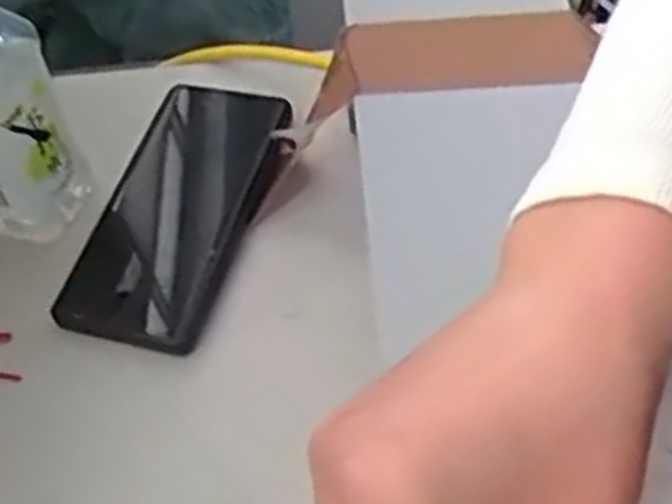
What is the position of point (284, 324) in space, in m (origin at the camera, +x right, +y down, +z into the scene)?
(-0.025, 0.035, 0.469)

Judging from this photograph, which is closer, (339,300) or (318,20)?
(339,300)

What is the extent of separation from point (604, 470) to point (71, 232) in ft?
1.19

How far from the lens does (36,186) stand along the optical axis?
0.49 m

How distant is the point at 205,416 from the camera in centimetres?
44.7

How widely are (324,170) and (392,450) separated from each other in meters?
0.32

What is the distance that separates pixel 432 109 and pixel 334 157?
8.6 centimetres

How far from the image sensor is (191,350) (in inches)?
18.33

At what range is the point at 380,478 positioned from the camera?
8.52 inches

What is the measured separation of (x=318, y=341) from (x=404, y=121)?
0.11m

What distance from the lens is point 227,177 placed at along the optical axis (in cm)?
54.0

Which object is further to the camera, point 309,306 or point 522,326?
point 309,306

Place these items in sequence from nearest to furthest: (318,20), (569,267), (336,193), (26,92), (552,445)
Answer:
(552,445), (569,267), (26,92), (336,193), (318,20)

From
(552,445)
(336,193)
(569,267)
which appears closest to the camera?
(552,445)

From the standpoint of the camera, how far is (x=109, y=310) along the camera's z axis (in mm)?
480

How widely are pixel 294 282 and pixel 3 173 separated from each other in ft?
0.51

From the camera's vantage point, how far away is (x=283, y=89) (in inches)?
21.55

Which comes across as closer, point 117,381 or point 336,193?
point 117,381

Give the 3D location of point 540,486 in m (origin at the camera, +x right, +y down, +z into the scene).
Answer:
(0.046, 0.053, 0.224)

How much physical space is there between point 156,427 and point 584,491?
0.866 ft

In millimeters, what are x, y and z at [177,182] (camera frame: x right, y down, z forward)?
(-88, -38, 531)

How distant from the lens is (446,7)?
0.54 m

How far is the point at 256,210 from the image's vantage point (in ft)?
1.66
